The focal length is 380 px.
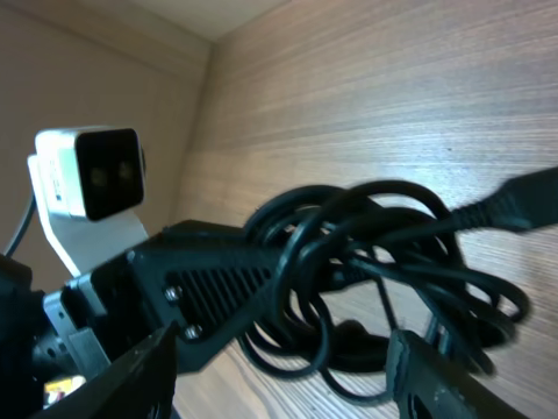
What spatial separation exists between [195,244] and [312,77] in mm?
451

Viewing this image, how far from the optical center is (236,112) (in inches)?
29.59

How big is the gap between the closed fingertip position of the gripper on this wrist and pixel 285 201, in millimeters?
82

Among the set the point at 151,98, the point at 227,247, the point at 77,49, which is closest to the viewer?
the point at 227,247

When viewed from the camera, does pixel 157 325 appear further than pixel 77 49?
No

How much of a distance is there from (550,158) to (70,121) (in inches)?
33.16

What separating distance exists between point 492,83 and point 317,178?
0.236 metres

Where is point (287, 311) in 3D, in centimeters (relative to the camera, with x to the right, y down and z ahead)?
(0.4, 4.5, 16.6)

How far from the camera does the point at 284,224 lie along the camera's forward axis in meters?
0.167

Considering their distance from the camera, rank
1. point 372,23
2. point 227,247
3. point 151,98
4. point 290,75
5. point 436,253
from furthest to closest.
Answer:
point 151,98 > point 290,75 > point 372,23 > point 227,247 > point 436,253

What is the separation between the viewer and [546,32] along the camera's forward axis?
0.304 meters

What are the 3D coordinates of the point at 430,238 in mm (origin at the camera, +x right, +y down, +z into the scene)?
(60, 11, 147)

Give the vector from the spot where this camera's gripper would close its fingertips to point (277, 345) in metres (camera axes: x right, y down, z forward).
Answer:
(-0.003, 0.030, 0.085)

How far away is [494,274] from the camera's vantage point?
0.305 metres

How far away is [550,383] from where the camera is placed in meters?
0.262

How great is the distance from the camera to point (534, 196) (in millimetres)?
132

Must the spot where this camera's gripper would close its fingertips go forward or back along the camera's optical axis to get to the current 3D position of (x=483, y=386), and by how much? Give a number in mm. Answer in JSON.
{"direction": "back", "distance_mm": 31}

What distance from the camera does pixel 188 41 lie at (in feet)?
2.938

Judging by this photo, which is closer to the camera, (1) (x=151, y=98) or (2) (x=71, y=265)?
(2) (x=71, y=265)

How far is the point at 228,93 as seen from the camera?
2.621ft

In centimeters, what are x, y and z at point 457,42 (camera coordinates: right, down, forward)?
(17.9, -16.8, 37.1)

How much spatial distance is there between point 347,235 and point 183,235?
0.085 meters

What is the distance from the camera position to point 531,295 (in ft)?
0.921

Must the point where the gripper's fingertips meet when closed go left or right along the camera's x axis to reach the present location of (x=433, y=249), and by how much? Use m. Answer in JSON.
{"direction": "right", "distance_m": 0.060}

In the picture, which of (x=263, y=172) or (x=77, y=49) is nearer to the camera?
(x=263, y=172)

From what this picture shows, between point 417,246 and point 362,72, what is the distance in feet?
1.246

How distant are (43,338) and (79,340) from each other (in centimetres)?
5.7
